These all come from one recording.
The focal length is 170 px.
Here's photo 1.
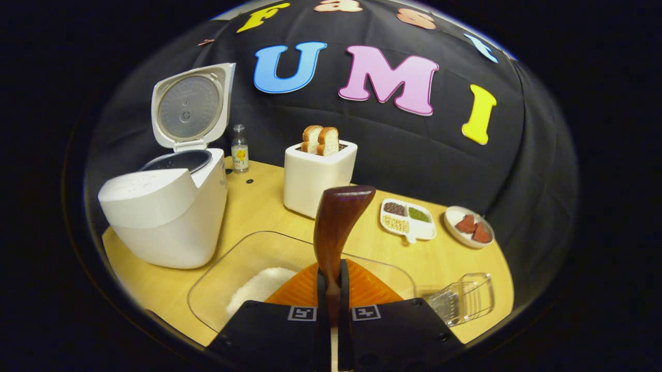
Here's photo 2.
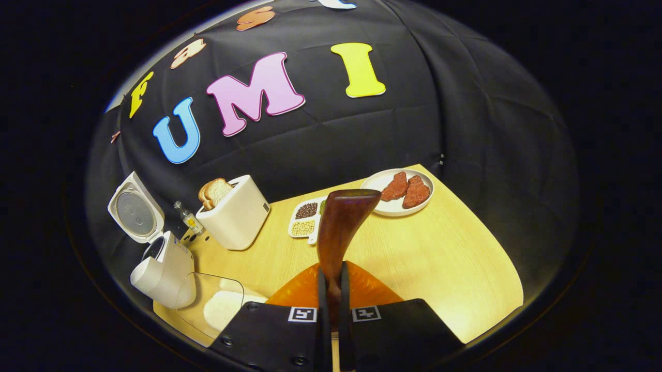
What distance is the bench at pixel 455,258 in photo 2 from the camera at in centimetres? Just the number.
20.4
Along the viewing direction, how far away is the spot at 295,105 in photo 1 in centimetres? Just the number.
57.5
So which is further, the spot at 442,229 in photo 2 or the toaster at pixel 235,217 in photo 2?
toaster at pixel 235,217 in photo 2
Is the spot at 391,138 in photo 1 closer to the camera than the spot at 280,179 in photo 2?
yes
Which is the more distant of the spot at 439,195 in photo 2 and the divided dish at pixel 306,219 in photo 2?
divided dish at pixel 306,219 in photo 2
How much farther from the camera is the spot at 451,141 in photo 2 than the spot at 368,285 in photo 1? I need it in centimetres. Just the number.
49.4
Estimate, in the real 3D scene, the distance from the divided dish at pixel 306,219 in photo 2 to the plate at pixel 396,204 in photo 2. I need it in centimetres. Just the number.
23.5
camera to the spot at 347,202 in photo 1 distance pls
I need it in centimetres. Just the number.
8.4
